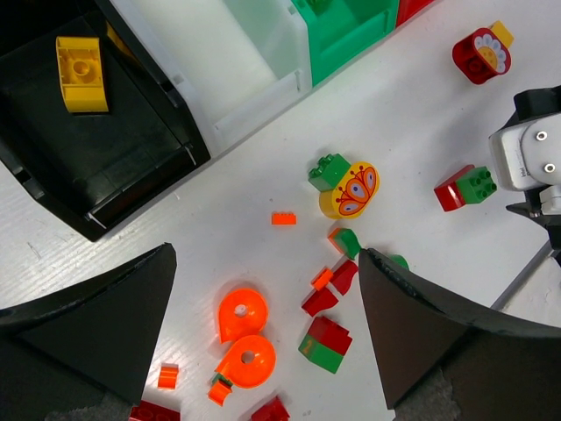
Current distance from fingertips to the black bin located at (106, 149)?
22.6 cm
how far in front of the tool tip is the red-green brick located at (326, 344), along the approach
3.2 cm
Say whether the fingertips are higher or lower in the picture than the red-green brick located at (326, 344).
higher
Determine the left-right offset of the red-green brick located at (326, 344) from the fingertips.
right by 5.1 cm
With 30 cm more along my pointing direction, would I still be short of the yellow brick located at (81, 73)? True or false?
false
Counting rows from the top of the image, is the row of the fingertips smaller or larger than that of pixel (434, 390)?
smaller
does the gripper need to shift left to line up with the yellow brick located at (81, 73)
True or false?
true
